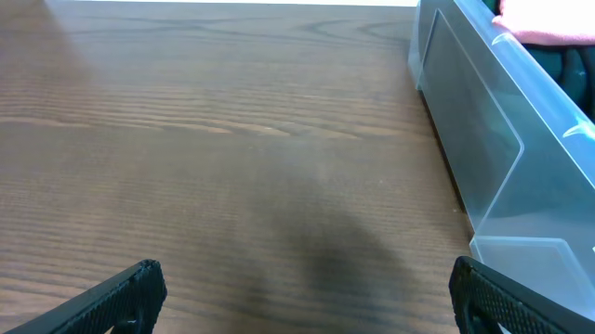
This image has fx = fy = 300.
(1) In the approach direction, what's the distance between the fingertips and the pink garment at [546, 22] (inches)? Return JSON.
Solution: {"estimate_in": 4.7}
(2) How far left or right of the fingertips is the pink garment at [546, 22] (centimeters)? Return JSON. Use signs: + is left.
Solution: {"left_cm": -14.1}
